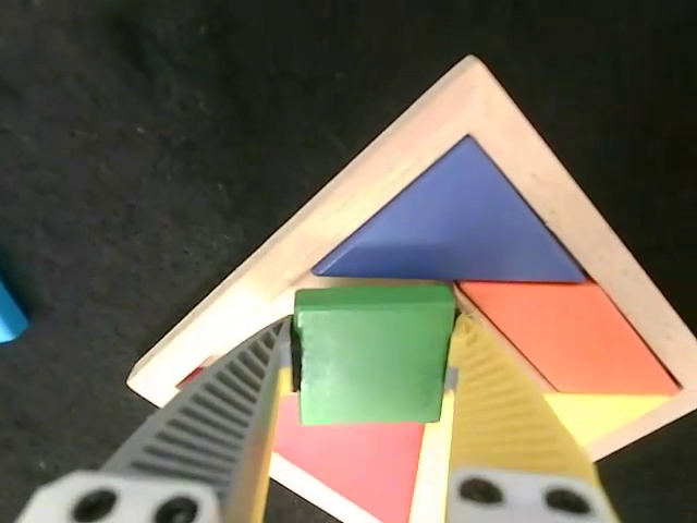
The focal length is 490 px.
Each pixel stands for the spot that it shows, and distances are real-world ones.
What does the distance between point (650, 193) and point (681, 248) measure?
0.063 ft

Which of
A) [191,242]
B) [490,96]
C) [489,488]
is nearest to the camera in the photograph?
[489,488]

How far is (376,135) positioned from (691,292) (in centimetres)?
9.4

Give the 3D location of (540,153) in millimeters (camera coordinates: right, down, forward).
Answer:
(42, -21, 103)

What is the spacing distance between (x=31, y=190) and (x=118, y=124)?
1.10 inches

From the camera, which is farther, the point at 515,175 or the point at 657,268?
the point at 657,268

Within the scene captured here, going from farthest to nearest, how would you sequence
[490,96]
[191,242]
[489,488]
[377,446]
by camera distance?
[377,446] → [191,242] → [490,96] → [489,488]

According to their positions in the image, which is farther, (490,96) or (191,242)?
(191,242)

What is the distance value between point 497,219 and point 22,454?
0.539ft

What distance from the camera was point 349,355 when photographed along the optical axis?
4.44 inches

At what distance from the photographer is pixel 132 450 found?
0.081 meters

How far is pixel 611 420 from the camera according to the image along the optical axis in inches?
5.70

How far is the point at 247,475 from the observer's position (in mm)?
82

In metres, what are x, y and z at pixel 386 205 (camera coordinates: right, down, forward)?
(0.011, -0.011, 0.111)

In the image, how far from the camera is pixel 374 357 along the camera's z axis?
0.372ft

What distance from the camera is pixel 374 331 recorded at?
0.110 m

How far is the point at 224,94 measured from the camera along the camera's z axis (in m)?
0.105

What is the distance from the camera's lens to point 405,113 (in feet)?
0.348

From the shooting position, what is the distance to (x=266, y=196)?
0.116 m

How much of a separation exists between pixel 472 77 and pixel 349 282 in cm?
5.3

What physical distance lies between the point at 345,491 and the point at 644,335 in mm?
99

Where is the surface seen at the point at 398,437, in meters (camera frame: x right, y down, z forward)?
(0.018, 0.054, 0.147)

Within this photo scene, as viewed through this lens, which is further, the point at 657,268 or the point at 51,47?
the point at 657,268
